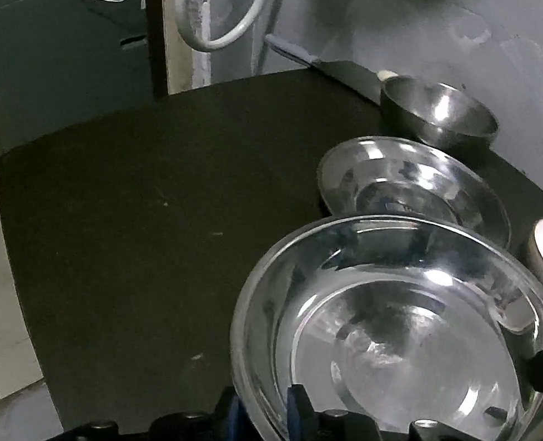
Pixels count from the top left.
Work out how far pixel (326,247) is from the camera's viewpoint. Use a full sentence.

The camera sees pixel (326,247) at a depth of 20.5 centimeters.

How far off is pixel (446,163) from whoever took this picture? Use a full sentence.

The range from the camera to pixel (446,163) is 34.6 centimeters.

Between pixel (446,163) and pixel (363,41), how far is it? Use a full sentence.

A string stretched from pixel (363,41) to pixel (446,163) would measure 27.9 centimeters.

Compare the depth of pixel (525,284) and pixel (345,33); which is closer to the camera? Use a full sentence.

In the comparison between pixel (525,284) and pixel (345,33), the closer to the camera is pixel (525,284).

Compute the depth of pixel (363,41) in camera coordinates. Use a full sentence.

From where the picture was taken, pixel (363,41) is about 53.8 centimeters away.

Is the gap between the camera and pixel (223,295) smaller than 15 centimeters?

No.

